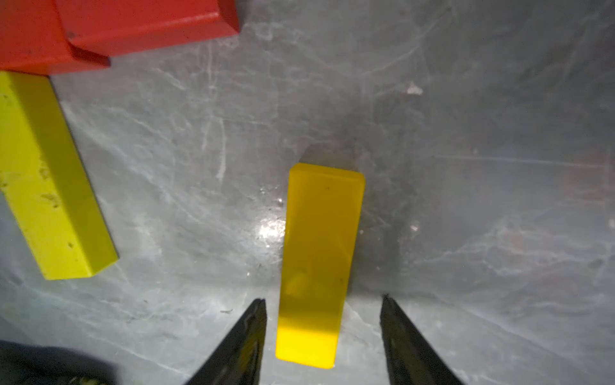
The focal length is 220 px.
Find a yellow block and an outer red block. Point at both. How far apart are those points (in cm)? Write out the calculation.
Yellow block: pixel (325, 190), depth ≈ 8.2 cm
Outer red block: pixel (107, 27), depth ≈ 7.6 cm
Offset across the image ≈ 9.4 cm
Depth offset = 8.2 - 7.6 = 0.6 cm
Total distance = √(offset across the image² + depth offset²) = √(9.4² + 0.6²) = 9.4 cm
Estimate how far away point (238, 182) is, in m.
0.10
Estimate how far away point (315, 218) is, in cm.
8.5
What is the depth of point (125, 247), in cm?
11.9
